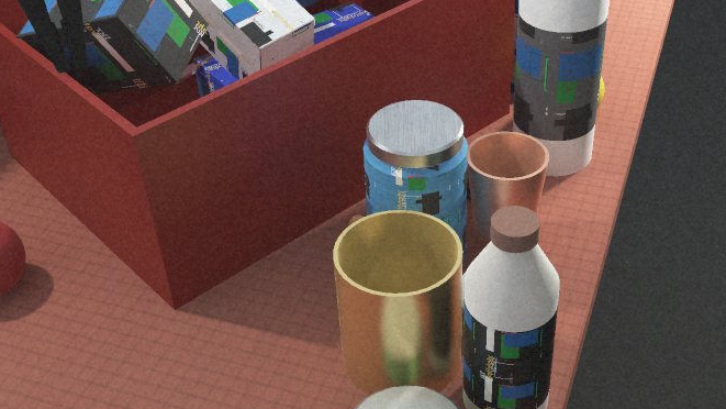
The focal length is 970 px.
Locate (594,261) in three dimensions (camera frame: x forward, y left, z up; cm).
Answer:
(80.0, -19.3, -4.7)

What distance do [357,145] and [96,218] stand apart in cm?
23.3

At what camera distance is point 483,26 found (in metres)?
0.886

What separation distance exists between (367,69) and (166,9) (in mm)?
170

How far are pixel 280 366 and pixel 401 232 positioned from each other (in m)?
0.137

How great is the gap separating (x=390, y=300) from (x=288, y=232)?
8.60 inches

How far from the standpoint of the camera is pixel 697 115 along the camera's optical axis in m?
2.046

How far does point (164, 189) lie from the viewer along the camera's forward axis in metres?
0.717

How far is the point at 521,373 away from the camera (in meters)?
0.635

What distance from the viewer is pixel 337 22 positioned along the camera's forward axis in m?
0.975

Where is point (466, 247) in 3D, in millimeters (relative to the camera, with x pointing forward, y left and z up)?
(822, -88, -37)

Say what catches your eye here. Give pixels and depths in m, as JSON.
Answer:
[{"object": "bottle", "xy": [510, 324], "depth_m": 0.607}, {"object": "mug", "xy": [399, 322], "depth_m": 0.646}, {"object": "cup", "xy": [504, 163], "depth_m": 0.808}]

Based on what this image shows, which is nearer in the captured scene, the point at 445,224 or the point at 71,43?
the point at 71,43

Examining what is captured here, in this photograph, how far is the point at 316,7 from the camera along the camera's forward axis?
1136 millimetres

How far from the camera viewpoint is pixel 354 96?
810 millimetres

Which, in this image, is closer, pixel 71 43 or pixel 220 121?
pixel 71 43

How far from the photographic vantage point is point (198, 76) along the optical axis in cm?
94.2
